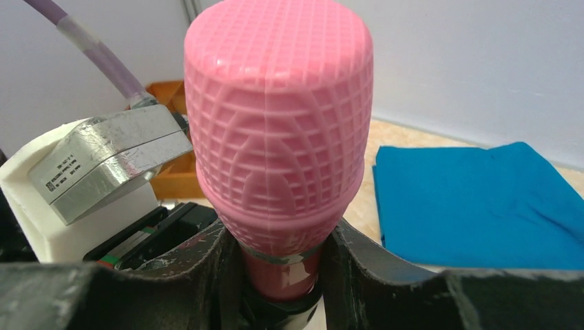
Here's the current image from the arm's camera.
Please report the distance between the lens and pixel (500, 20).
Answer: 16.4 inches.
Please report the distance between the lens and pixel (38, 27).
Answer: 20.3 inches.
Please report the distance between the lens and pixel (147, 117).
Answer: 4.5 inches.
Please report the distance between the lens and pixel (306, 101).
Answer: 2.2 inches.
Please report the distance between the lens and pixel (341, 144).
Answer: 2.5 inches.
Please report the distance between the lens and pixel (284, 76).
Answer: 2.1 inches.
